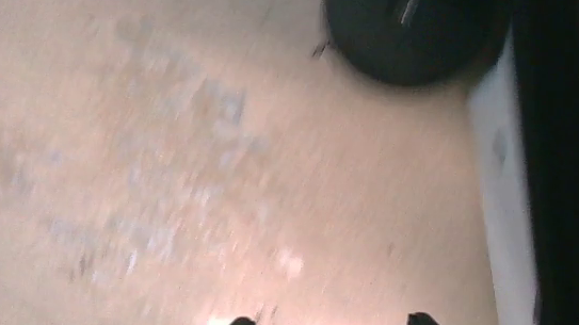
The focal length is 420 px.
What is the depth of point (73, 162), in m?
0.204
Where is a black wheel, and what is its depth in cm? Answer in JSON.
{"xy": [409, 1], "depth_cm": 17.2}
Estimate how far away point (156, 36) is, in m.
0.192
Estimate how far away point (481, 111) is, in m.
0.177
